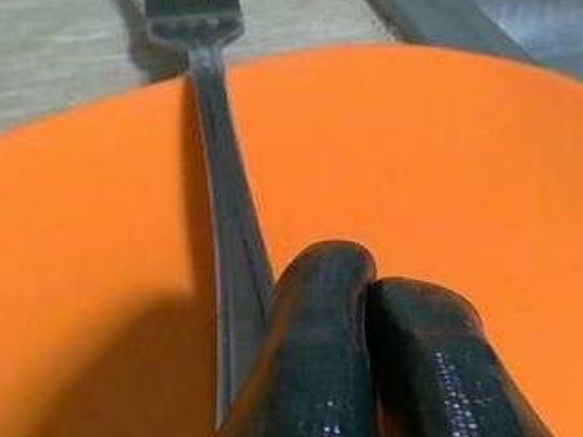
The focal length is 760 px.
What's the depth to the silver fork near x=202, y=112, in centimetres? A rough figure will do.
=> About 17 cm.
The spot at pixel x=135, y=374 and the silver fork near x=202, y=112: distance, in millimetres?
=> About 65 mm.
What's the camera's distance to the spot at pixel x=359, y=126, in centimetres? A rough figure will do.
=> About 17 cm.
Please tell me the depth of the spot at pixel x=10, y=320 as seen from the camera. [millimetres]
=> About 133 mm.
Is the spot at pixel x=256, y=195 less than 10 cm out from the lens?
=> No.
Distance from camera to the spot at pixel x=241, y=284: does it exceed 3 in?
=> Yes.
